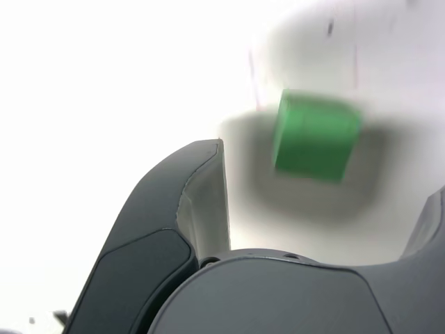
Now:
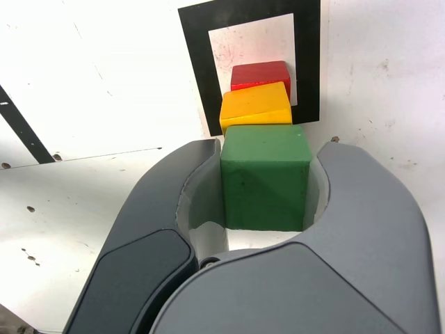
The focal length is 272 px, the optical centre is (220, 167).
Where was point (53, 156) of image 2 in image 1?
out of view
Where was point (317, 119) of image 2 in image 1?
out of view
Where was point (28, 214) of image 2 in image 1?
out of view
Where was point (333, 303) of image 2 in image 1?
out of view
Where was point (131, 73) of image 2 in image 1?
out of view
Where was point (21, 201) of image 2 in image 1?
out of view
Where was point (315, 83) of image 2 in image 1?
out of view
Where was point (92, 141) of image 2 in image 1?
out of view
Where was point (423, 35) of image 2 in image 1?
out of view
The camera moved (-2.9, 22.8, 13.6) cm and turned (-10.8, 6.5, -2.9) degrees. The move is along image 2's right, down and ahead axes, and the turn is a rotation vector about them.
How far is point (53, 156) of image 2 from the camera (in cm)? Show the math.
Same point in image 1: out of view, so can't triangulate
Depth by eye ~ 27.9 cm
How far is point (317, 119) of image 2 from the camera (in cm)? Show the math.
Same point in image 1: out of view, so can't triangulate
Depth by eye ~ 23.6 cm
